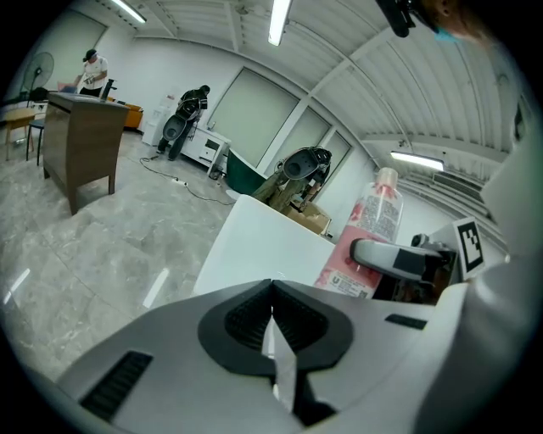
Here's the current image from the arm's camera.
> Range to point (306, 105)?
Roughly 2.49 metres
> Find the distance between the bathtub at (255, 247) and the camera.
Roughly 0.47 metres
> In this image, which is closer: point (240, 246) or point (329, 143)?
Point (240, 246)
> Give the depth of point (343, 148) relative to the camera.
Roughly 3.12 metres
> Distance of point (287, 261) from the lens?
Roughly 0.50 metres
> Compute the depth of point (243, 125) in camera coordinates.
Roughly 2.64 metres
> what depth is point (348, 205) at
Roughly 3.78 metres
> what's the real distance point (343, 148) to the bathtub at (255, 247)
Roughly 3.95 metres
